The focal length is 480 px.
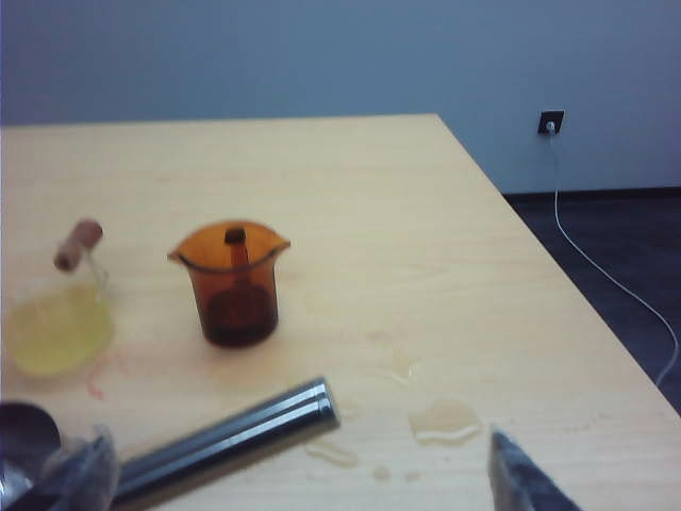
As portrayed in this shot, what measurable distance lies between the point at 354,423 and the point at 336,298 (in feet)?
0.35

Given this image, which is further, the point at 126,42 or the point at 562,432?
the point at 126,42

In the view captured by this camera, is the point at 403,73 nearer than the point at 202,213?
No

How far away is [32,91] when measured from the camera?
5.186ft

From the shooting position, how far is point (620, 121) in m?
2.03

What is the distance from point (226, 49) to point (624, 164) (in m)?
1.74

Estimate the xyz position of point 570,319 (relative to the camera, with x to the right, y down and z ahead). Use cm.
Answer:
(15.1, 4.4, 32.8)

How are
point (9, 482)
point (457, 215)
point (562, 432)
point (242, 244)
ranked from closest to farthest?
point (9, 482) < point (562, 432) < point (242, 244) < point (457, 215)

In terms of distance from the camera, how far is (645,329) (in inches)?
58.31

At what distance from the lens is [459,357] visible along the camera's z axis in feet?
0.98

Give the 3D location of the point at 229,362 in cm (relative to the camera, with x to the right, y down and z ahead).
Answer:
(-7.1, 6.6, 29.5)

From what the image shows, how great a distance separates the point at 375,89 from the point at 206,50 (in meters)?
0.59

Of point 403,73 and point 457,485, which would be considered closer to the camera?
point 457,485

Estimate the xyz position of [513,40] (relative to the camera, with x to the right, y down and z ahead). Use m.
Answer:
(0.605, -0.773, 1.765)

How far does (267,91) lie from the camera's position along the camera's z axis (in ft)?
5.52

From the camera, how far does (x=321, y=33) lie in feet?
5.27

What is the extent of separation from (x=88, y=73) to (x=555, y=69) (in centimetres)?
166.0

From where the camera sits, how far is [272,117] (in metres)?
1.74

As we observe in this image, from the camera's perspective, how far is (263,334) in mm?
308

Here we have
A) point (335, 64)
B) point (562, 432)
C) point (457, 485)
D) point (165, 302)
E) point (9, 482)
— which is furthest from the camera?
point (335, 64)

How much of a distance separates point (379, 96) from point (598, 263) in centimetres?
100.8

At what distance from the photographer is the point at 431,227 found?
431mm

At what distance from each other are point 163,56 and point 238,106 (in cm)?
27.8
